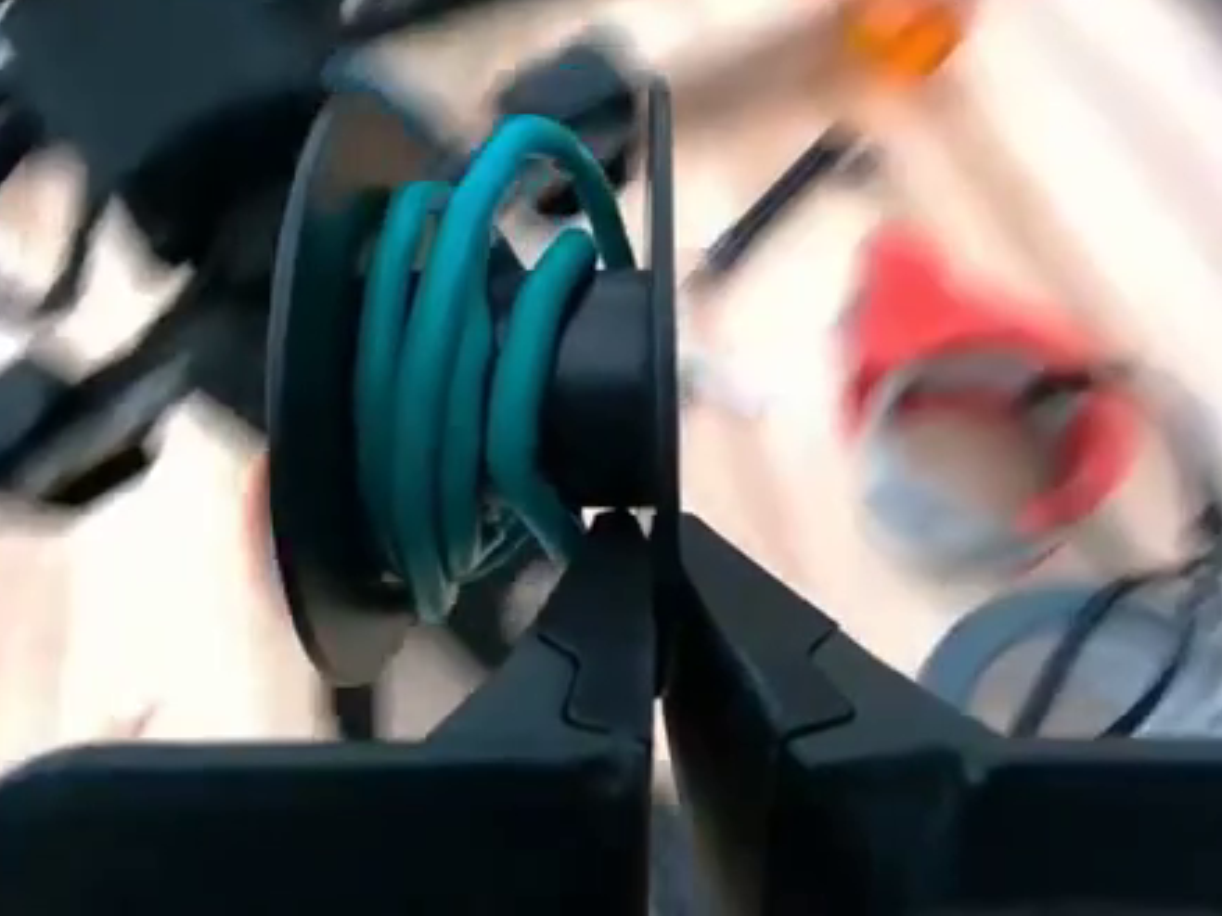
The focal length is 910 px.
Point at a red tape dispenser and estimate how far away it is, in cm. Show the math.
Location: (953, 349)
Edges: (891, 538), (1026, 307)
Span in the image = √((1026 − 891)² + (538 − 307)²) = 268 px
True span ≈ 10.0 cm
Depth = focal length × true span / span in the image = 910 × 10.0 / 268 = 34.0 cm
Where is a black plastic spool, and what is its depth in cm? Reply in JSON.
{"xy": [315, 499], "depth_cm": 10.1}
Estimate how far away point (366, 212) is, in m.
0.115
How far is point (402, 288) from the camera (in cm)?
11.1
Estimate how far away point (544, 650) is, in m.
0.071
